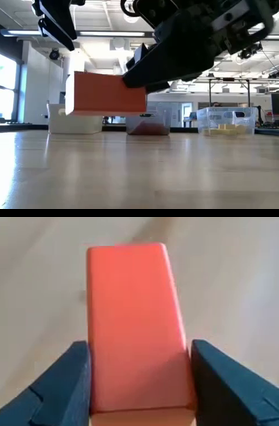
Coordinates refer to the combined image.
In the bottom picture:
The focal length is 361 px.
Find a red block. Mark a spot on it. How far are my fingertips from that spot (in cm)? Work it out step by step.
Where the fingertips would meet: at (138, 356), depth ≈ 10.9 cm
Red block: at (132, 333), depth ≈ 10.9 cm
Forward = object depth - fingertip depth = 10.9 - 10.9 = 0.0 cm
Right of the fingertips ≈ -0.2 cm
Down from the fingertips ≈ -0.7 cm
Total distance = sqrt(forward^2 + right^2 + down^2) = sqrt(0.0^2 + (-0.2)^2 + (-0.7)^2) = 0.7 cm
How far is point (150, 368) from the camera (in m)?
0.101
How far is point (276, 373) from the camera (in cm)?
16.6
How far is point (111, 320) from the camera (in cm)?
11.2
